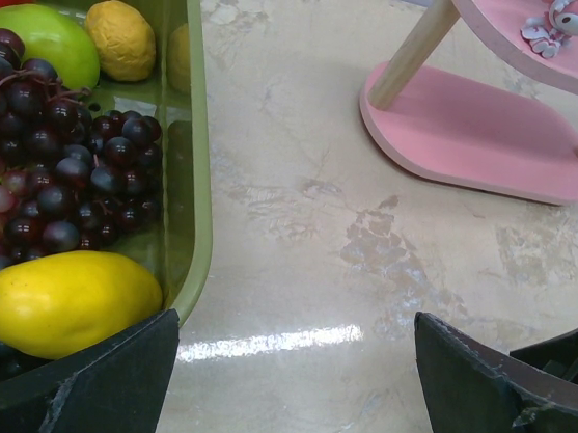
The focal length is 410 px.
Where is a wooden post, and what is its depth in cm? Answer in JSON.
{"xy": [436, 23], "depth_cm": 38.1}
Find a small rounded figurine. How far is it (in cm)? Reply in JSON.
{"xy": [570, 18], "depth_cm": 31.3}
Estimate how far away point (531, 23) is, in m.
0.338
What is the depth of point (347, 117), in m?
0.499
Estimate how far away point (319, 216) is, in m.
0.428
